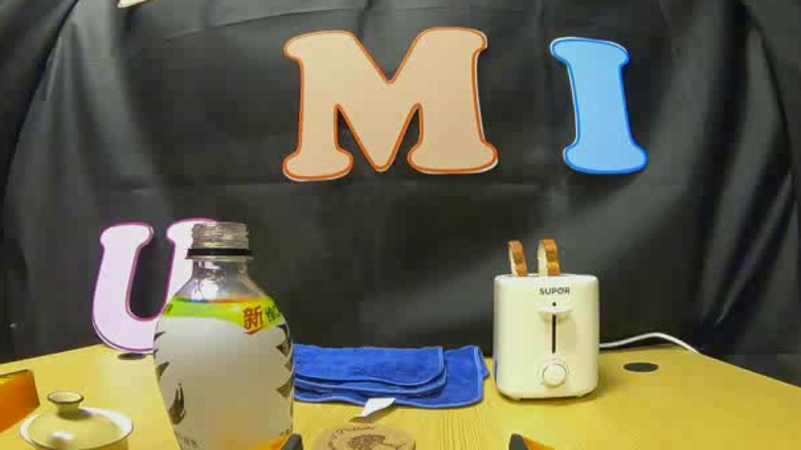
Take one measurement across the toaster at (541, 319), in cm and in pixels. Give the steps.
True span ~ 12.4 cm
Endpoints: (495, 319), (599, 319)
Span in pixels = 599 - 495 = 104 px
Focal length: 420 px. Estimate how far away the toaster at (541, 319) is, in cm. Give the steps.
Distance from the camera = focal length * true span / span in pixels = 420 * 12.4 / 104 = 50.1 cm
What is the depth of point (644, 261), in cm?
67.0
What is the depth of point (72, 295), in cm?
73.6
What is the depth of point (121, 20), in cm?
74.6
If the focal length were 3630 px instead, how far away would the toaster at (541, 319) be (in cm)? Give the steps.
Distance from the camera = focal length * true span / span in pixels = 3630 * 12.4 / 104 = 432.8 cm
